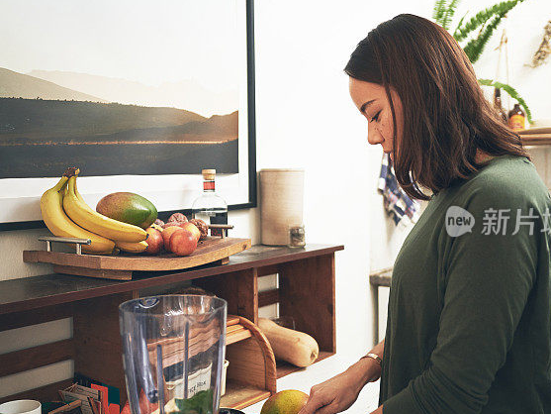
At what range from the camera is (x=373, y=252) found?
2.93 m

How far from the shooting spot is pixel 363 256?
9.27 feet

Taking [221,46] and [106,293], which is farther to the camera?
[221,46]

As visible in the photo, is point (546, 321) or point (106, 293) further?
point (106, 293)

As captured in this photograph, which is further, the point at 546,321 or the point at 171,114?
the point at 171,114

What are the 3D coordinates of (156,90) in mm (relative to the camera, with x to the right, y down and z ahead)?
(-338, -331, 1757)

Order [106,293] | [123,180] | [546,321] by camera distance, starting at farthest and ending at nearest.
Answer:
[123,180] > [106,293] > [546,321]

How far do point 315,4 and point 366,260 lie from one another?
1.15m

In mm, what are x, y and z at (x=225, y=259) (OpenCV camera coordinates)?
(-133, 140, 1616)

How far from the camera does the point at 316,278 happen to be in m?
2.13

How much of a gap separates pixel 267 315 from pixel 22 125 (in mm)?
1115

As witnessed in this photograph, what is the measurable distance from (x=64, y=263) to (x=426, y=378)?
0.83m

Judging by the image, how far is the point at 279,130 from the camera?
228 centimetres

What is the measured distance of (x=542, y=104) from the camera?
3251 millimetres

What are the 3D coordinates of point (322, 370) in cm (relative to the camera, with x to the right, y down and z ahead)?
(16, 55, 205)

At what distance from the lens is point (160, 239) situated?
57.9 inches

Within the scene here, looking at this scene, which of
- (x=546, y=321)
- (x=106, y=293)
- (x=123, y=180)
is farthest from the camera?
(x=123, y=180)

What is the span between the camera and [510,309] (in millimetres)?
933

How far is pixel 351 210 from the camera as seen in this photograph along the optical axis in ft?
8.94

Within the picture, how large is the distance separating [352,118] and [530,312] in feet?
5.97

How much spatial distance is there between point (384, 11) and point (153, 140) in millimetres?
1699

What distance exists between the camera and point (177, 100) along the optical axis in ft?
5.98

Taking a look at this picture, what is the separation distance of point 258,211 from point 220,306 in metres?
1.13
